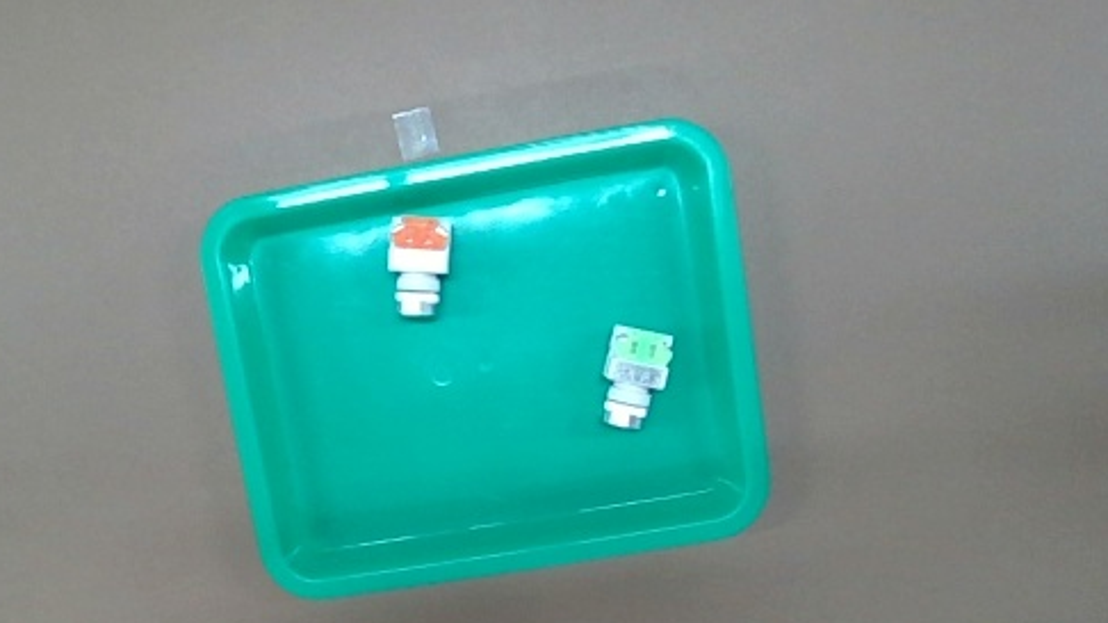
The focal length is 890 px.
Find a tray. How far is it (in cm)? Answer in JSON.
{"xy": [491, 471], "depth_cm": 59.3}
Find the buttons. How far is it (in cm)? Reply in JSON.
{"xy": [425, 263], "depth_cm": 54.5}
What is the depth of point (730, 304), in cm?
54.3
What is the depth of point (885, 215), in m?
0.559
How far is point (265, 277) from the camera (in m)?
0.582
